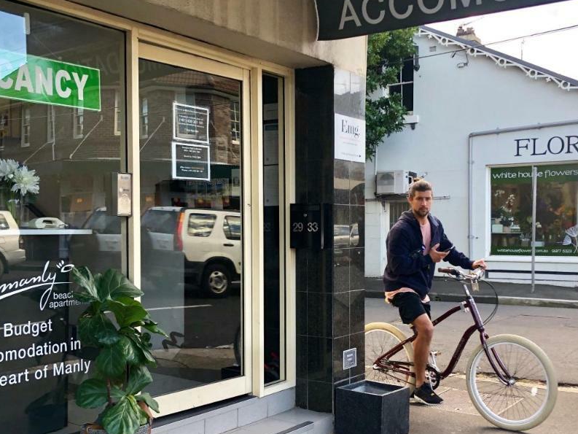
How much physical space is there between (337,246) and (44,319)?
2.39 metres

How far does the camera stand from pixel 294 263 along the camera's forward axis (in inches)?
216

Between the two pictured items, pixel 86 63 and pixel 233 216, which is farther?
pixel 233 216

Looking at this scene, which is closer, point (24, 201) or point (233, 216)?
point (24, 201)

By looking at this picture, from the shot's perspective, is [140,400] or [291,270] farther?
[291,270]

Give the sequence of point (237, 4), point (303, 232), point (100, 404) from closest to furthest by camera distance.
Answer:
point (100, 404) < point (237, 4) < point (303, 232)

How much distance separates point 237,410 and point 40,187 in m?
2.15

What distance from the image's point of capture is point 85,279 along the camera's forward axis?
363cm

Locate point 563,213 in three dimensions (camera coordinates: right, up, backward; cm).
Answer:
(654, 9, -1524)

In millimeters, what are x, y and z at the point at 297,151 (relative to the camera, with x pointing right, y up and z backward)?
(71, 544, -5480)

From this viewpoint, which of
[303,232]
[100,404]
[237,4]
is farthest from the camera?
[303,232]

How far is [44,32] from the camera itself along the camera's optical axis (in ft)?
12.9

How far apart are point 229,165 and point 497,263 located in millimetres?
12306

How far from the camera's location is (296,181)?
5.47 metres

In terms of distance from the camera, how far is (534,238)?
14.3 m

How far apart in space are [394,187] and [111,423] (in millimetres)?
13995

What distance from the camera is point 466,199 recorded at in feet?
53.9

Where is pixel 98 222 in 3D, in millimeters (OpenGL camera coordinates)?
(-1189, -40, -4149)

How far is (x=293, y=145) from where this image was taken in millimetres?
5485

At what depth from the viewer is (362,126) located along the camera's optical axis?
18.7ft

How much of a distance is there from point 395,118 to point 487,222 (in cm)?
351

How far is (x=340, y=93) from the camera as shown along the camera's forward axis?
545cm

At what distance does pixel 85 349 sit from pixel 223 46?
2373 mm
